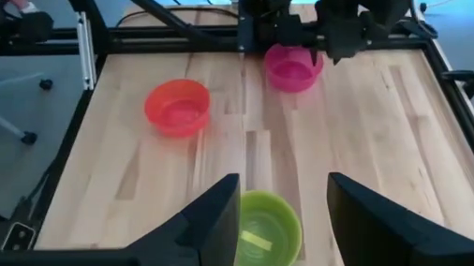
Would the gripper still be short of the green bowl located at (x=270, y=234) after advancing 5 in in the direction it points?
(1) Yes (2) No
(1) Yes
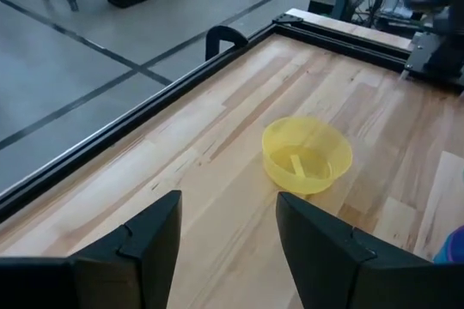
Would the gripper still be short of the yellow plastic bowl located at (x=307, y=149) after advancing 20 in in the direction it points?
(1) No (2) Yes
(1) No
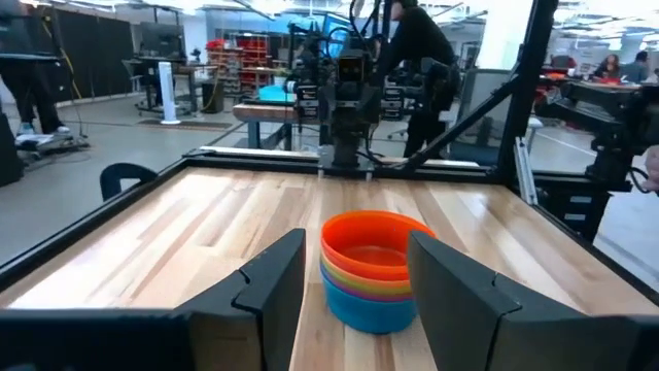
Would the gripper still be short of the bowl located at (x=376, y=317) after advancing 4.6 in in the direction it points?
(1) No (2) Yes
(2) Yes
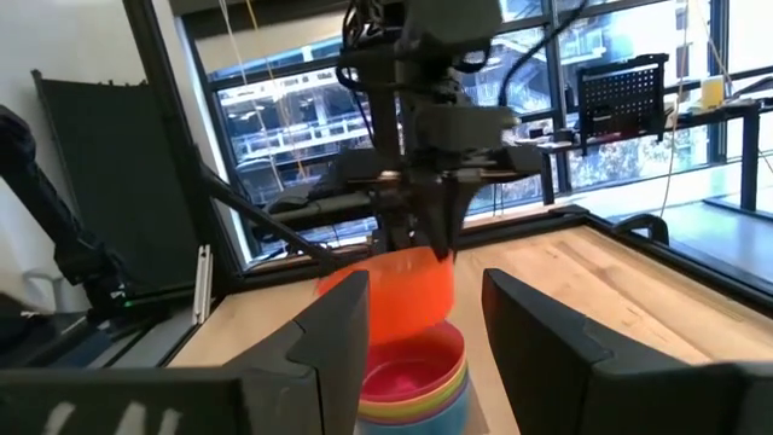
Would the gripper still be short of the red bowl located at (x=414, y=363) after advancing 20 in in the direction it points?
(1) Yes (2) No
(2) No
